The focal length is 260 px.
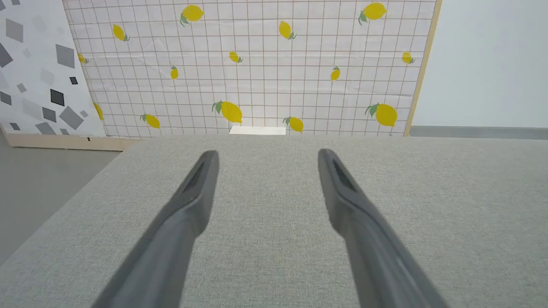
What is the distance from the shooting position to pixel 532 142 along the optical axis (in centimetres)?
46.1

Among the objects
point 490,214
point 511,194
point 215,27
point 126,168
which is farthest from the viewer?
point 215,27

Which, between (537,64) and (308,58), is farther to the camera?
(537,64)

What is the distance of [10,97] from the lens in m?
0.970

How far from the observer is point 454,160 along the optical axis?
39.5cm

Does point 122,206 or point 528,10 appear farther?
point 528,10

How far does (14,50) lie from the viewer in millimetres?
860

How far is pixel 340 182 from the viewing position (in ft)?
0.303

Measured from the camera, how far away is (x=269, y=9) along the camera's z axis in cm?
78.5

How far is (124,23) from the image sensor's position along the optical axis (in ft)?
2.653

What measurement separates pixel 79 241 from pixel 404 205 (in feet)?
1.228

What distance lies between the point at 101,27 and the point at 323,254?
3.343 ft

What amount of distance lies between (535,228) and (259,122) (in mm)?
819

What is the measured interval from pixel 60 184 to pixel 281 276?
3.483ft

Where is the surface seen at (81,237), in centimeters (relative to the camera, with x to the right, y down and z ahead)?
(-22.2, 9.7, 27.8)

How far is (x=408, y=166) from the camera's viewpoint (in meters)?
0.378

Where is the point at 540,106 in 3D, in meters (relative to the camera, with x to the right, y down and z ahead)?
(1.159, -0.206, 1.105)

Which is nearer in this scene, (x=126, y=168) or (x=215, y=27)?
(x=126, y=168)

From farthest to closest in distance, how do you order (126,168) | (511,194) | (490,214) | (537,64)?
(537,64) → (126,168) → (511,194) → (490,214)

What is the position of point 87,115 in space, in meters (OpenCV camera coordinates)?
(-0.786, -0.164, 1.000)

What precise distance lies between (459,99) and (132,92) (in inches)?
53.44

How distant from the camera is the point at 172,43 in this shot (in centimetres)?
84.4

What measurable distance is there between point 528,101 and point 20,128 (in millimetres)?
2264
